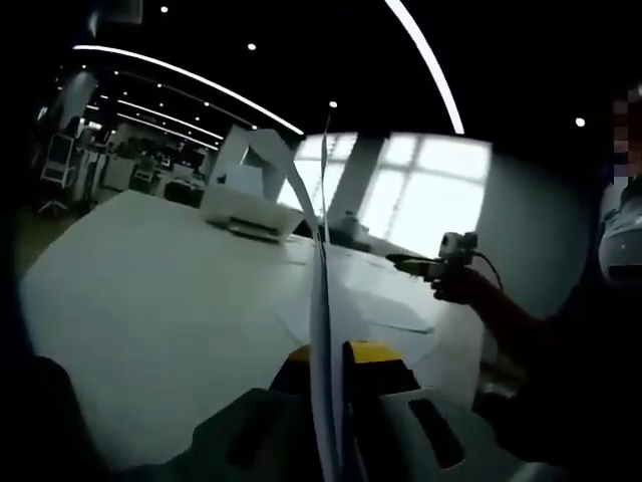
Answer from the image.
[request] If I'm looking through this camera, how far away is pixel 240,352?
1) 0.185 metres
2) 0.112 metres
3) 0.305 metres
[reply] 1) 0.185 metres
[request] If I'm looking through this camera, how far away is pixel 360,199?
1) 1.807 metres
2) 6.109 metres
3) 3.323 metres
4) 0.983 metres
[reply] 3) 3.323 metres
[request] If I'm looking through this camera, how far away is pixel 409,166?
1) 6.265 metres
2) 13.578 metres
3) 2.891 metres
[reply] 3) 2.891 metres
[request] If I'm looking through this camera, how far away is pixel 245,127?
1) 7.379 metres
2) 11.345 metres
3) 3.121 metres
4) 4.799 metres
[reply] 4) 4.799 metres
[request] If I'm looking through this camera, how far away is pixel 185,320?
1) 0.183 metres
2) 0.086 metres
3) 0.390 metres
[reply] 1) 0.183 metres
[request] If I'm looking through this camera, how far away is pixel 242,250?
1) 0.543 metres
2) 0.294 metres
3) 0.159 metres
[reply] 1) 0.543 metres
